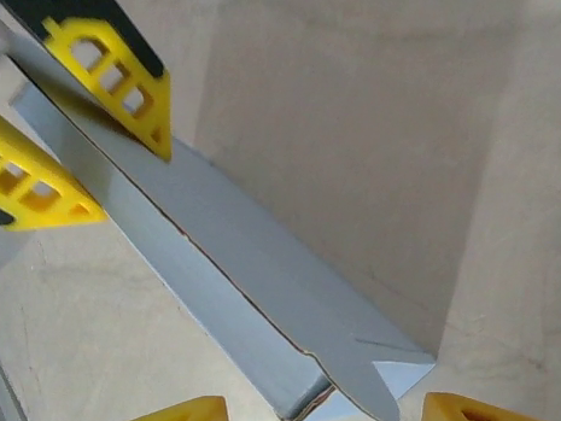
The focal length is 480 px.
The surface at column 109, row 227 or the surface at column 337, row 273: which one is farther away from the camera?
The surface at column 109, row 227.
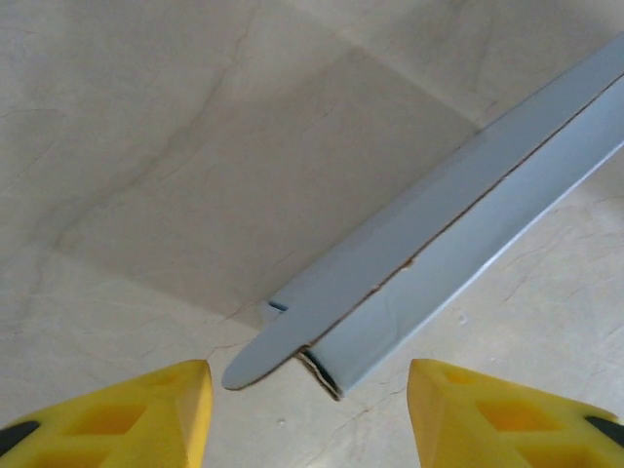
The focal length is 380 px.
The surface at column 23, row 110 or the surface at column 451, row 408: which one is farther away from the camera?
The surface at column 23, row 110.
